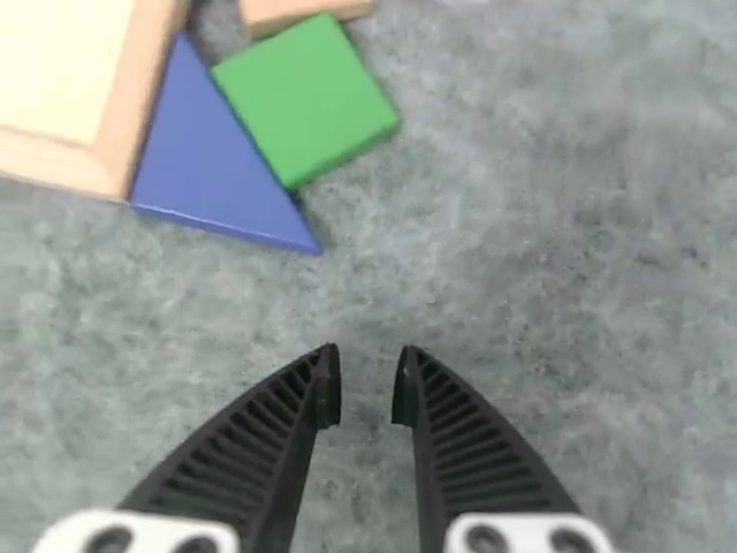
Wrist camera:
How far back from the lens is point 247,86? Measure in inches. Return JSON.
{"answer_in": 5.3}
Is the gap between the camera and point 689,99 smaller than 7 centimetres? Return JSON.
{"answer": false}
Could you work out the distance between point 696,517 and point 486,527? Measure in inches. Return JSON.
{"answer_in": 4.1}
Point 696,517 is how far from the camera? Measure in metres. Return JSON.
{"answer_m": 0.143}
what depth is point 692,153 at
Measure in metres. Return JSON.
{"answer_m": 0.151}
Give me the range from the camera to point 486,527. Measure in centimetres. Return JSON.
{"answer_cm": 7.4}
